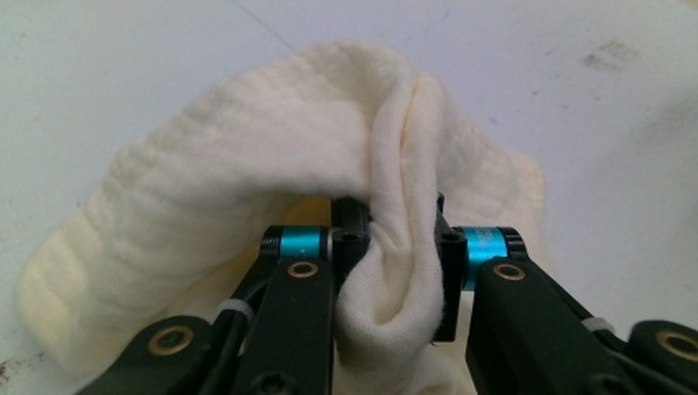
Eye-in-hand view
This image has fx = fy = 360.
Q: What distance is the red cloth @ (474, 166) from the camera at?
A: There isn't a red cloth in this view.
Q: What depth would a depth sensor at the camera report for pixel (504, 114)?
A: around 7.9 inches
